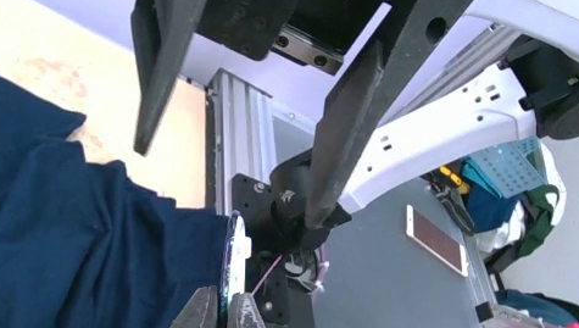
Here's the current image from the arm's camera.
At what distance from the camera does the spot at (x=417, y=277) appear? 0.836 m
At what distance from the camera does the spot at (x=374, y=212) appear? 0.867 m
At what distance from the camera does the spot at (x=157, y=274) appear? 0.509 m
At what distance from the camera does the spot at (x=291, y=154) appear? 0.809 m
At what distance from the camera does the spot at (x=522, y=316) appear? 0.933 m
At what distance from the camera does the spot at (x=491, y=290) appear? 0.973 m
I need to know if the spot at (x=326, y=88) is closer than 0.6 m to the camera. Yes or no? No
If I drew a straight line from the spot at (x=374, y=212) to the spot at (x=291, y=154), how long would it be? 0.175 m
